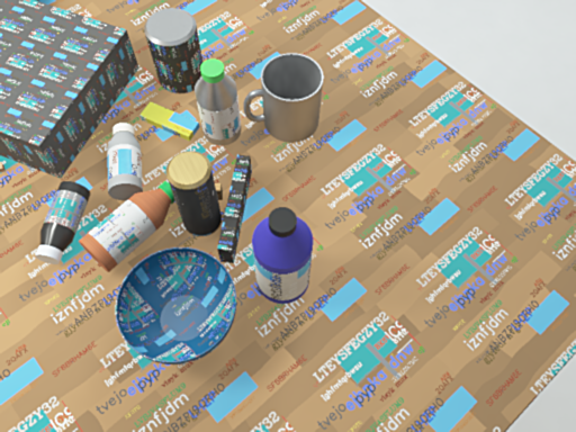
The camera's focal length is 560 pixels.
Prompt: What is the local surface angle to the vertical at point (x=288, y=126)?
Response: 1°

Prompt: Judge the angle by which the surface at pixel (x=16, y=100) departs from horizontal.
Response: 0°

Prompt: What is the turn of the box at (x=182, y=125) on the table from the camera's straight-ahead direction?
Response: 63°

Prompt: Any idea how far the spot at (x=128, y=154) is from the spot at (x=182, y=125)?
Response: 101 millimeters

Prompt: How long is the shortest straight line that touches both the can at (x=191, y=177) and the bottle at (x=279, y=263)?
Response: 79 millimeters

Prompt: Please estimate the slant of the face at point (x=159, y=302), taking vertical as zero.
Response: 58°

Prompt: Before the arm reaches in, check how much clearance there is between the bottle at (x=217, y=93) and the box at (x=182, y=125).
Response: 6 millimeters

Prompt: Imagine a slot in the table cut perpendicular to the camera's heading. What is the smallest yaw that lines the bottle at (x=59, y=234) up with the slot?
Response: 81°

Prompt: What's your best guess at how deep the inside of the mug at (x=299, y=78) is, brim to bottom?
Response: 94 millimeters

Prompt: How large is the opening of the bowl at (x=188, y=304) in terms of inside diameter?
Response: 138 millimeters

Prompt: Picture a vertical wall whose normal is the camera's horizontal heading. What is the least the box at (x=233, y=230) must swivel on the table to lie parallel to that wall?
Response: 82°

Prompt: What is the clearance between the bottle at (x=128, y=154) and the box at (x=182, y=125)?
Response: 30 millimeters

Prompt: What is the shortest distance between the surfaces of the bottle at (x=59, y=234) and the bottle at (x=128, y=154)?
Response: 26 millimeters

